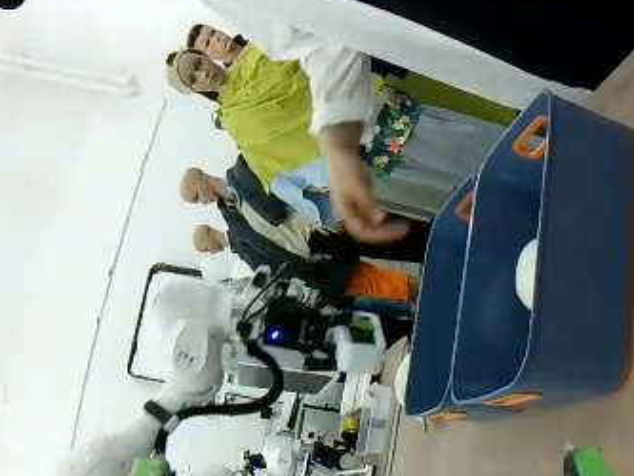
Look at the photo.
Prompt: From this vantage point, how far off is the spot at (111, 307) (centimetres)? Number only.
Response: 513.2

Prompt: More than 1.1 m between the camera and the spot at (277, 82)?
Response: Yes

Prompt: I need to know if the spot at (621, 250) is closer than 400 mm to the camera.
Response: No

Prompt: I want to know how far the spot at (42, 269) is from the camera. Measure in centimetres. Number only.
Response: 503.4

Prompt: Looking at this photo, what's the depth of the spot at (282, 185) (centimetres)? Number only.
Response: 250.6

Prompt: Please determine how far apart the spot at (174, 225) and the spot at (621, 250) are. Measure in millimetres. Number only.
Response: 5124

